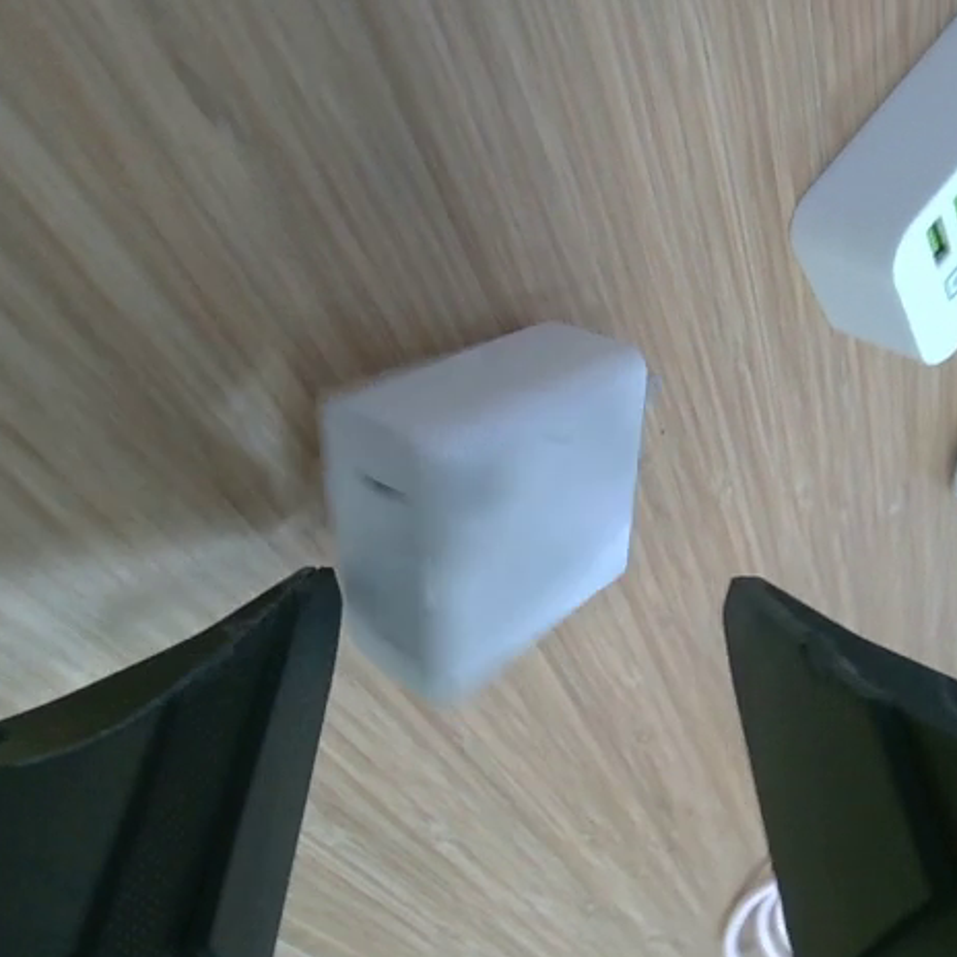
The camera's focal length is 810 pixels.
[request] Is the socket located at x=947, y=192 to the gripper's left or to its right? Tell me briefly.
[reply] Right, as far as I can tell.
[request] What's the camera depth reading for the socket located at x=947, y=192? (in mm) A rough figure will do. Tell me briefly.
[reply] Estimated at 175 mm.
